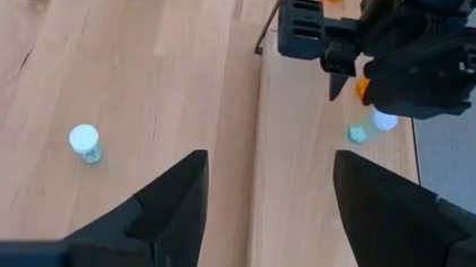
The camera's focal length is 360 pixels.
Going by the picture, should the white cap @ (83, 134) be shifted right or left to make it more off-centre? Left
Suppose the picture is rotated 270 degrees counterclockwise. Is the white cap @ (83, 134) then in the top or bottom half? Top
